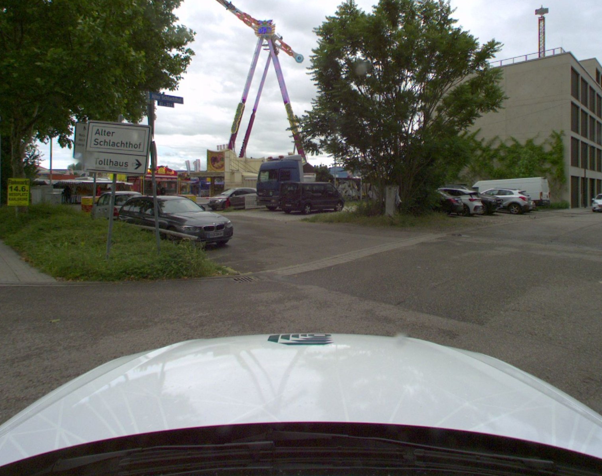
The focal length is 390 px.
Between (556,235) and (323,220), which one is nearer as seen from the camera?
(556,235)

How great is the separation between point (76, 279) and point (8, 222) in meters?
8.30

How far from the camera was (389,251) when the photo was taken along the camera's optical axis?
9.78m

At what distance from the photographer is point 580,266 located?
309 inches

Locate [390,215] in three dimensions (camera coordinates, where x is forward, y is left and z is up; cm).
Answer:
(1622, -371, 95)

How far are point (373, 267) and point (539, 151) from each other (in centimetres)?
3702

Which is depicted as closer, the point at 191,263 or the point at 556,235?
the point at 191,263

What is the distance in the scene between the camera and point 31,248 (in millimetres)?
8653

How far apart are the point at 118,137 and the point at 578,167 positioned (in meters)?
43.0

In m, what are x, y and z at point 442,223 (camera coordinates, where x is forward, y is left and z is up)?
(16.43, -5.92, 0.63)

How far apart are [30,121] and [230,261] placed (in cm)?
993

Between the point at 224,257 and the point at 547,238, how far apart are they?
959 centimetres

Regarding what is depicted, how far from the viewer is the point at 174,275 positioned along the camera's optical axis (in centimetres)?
738

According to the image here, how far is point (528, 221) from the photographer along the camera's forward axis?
726 inches

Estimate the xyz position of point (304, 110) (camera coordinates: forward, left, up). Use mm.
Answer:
(15612, -134, 5235)

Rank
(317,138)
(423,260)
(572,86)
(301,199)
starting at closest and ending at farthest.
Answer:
(423,260) → (317,138) → (301,199) → (572,86)

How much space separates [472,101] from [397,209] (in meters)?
5.14

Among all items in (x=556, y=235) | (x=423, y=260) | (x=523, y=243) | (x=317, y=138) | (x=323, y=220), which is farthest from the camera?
(x=323, y=220)

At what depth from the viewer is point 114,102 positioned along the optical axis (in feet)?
36.0

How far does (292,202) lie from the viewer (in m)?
23.0

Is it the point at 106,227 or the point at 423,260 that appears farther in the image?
the point at 106,227

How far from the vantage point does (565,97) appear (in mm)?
35062

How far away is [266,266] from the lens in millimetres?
8592
